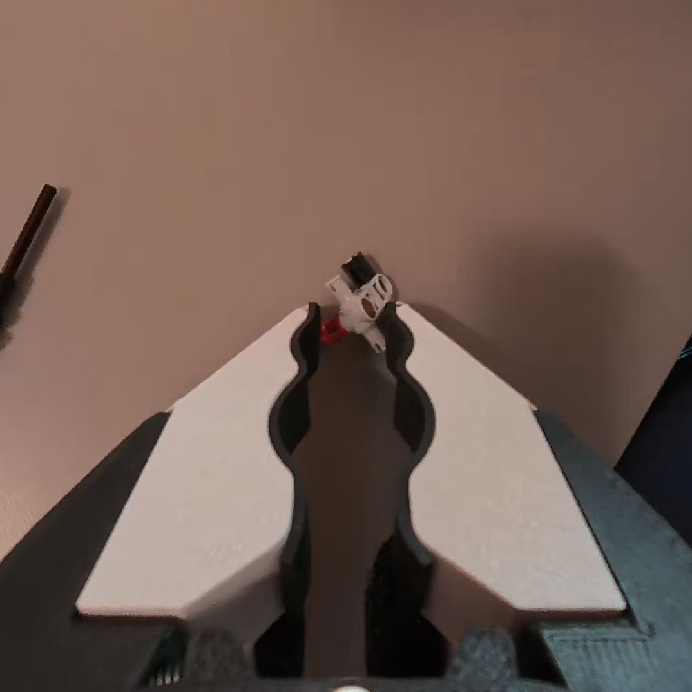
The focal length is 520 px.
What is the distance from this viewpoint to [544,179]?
0.179 m

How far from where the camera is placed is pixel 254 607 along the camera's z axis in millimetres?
69

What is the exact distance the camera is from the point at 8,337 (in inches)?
5.47

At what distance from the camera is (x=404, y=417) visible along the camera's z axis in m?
0.109

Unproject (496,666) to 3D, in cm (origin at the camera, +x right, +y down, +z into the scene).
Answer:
(1.6, 3.5, 5.5)

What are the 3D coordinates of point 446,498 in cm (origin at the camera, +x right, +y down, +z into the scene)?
(1.5, 2.3, 7.6)

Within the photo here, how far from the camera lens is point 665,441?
0.542 ft

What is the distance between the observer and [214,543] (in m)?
0.070

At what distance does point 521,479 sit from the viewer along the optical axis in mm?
79

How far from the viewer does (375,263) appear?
163 mm

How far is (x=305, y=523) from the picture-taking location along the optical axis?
0.074 metres
